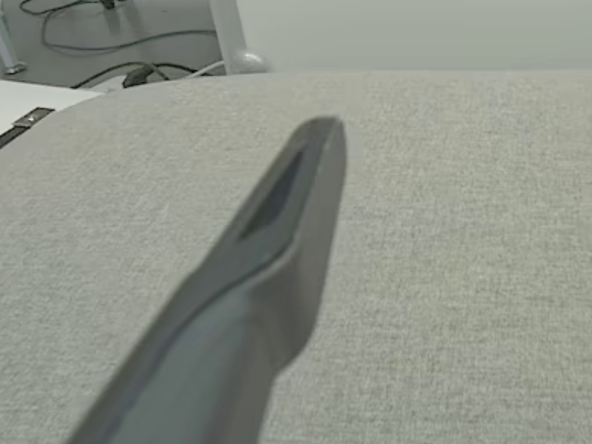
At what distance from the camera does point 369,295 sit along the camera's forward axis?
0.304 meters

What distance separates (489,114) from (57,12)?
1.420 meters

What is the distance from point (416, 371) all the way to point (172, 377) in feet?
0.687

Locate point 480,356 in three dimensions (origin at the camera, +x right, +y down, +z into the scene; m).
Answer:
(0.066, 0.048, 0.269)

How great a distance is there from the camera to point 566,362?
258 millimetres

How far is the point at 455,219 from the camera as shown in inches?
12.86

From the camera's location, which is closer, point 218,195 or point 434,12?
point 218,195

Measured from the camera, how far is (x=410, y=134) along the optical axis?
1.285 feet

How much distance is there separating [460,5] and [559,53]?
4.11 inches

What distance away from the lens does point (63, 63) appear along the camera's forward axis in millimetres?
1433

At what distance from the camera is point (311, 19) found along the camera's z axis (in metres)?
0.728

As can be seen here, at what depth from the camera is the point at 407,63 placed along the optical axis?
721 millimetres

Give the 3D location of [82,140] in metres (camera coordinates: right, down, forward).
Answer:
(-0.122, -0.049, 0.468)

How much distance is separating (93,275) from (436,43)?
44.6 centimetres

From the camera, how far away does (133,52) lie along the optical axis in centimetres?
144.1

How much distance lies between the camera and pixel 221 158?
0.409m

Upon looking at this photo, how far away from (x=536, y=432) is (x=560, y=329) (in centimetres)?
4.3

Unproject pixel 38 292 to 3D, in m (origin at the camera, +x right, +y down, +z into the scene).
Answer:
(-0.107, 0.028, 0.357)

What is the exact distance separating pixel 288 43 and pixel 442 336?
1.738ft
